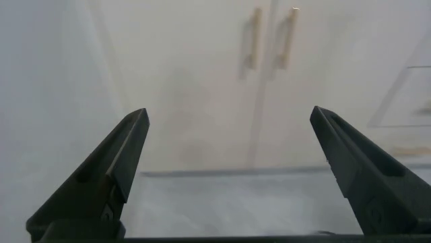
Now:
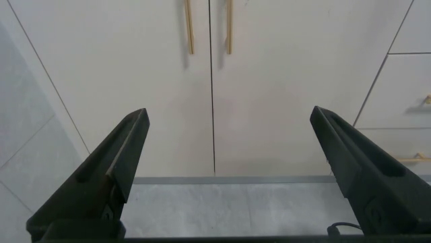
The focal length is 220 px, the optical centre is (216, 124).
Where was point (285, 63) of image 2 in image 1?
[324, 74]
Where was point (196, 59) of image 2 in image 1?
[252, 71]
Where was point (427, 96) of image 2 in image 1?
out of view
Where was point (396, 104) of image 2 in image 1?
[408, 106]
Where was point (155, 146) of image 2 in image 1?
[203, 143]
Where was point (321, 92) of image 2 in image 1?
[350, 97]
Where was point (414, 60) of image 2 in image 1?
[426, 71]
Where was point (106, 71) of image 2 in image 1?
[174, 80]
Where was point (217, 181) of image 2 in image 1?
[248, 172]
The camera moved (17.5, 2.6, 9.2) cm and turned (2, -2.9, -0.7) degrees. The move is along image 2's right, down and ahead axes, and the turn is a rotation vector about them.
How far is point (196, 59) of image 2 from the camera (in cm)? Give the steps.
Same point in image 1: (252, 71)
Lens distortion: small
Corrected for the turn = (252, 71) rotated by (-2, 2.9, 0.7) degrees = (264, 79)
Disparity in x = 264 - 196 = 68 px
Pixels from centre = 264 - 216 = 48 px
Depth = (focal length * move right - pixels from centre * move ahead) / disparity = (220 * 17.5 - 48 * 9.2) / 68 = (3850 - 441.6) / 68 = 3408.4 / 68 = 50.1 cm
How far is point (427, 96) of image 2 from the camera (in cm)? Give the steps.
Same point in image 1: out of view, so can't triangulate
Estimated depth ~ 55.8 cm
